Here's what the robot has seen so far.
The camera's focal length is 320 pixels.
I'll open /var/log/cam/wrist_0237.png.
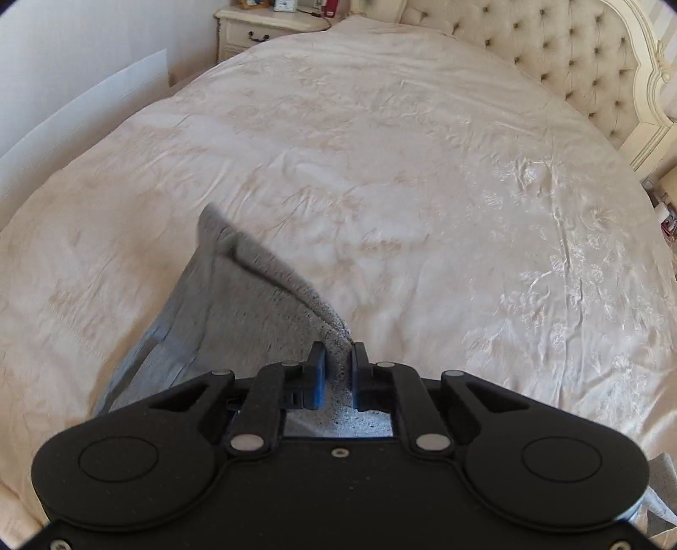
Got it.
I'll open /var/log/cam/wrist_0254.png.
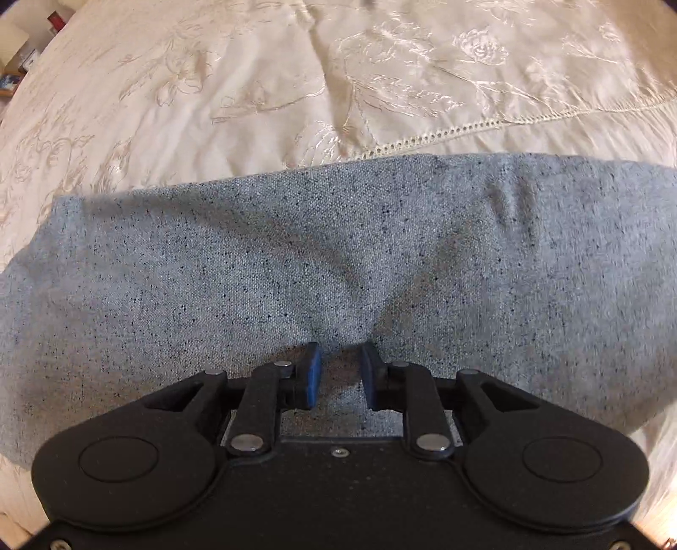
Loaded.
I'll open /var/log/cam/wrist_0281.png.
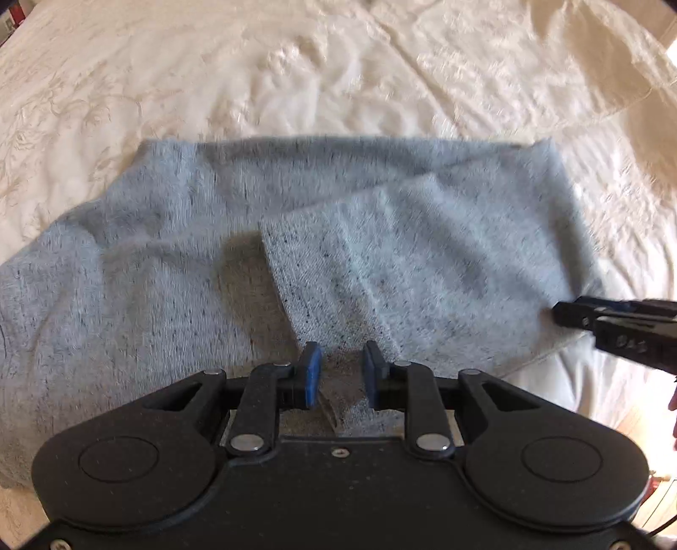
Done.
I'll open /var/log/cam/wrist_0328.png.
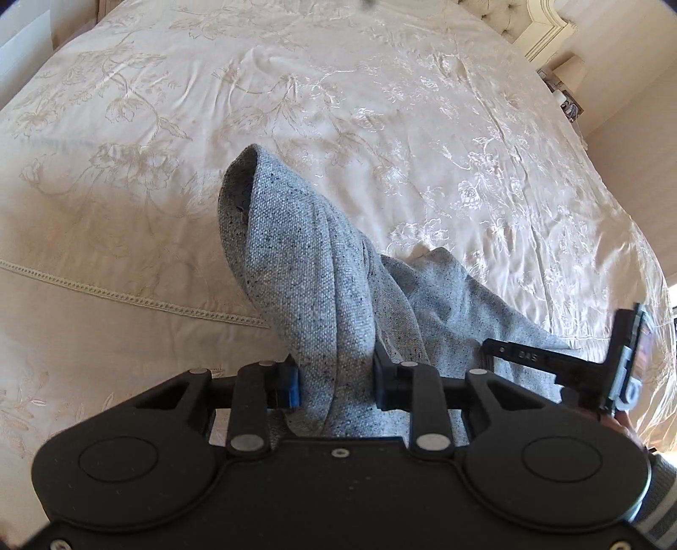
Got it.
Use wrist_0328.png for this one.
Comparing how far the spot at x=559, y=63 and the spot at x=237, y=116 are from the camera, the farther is the spot at x=559, y=63.
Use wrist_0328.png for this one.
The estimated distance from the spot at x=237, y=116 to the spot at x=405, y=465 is 14.4 inches.
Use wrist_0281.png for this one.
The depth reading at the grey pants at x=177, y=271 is 7.0 inches.
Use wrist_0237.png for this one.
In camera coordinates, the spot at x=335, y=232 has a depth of 16.3 inches.
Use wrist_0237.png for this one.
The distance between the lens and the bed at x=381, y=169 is 19.7 inches.
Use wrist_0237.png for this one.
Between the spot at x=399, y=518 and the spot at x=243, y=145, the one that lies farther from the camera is the spot at x=243, y=145.
